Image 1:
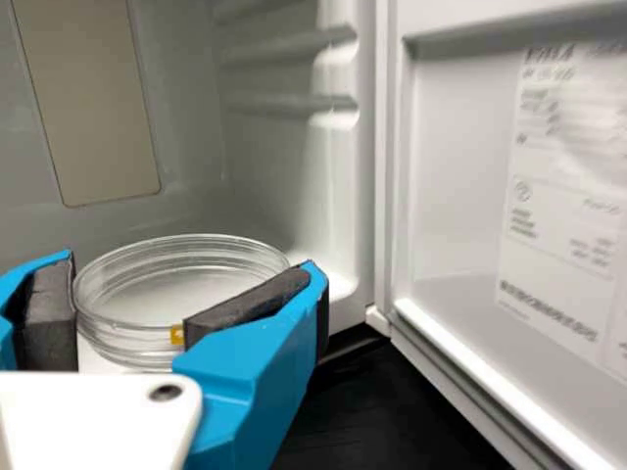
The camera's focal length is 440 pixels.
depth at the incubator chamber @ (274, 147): 44.4 cm
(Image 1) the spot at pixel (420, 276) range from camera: 30.9 cm
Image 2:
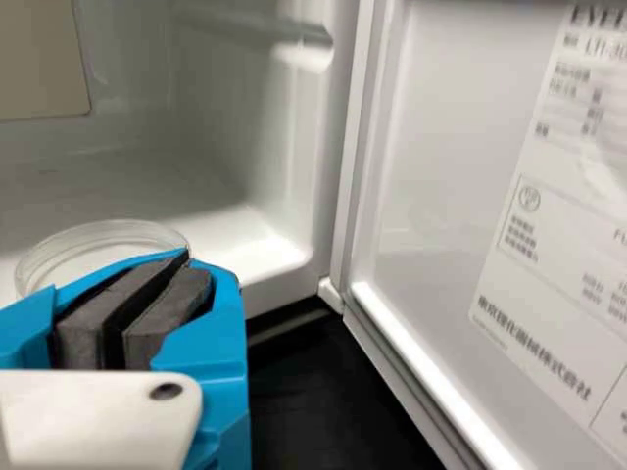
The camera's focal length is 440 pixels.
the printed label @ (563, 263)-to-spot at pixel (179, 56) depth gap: 31.3 cm
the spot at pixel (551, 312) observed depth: 16.1 cm
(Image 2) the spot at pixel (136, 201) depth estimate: 39.4 cm
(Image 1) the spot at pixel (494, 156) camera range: 21.3 cm
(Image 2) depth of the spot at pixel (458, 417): 21.3 cm
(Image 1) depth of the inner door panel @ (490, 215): 22.4 cm
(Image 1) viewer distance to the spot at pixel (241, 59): 47.2 cm
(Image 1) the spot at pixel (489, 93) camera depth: 20.9 cm
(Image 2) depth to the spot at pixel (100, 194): 40.1 cm
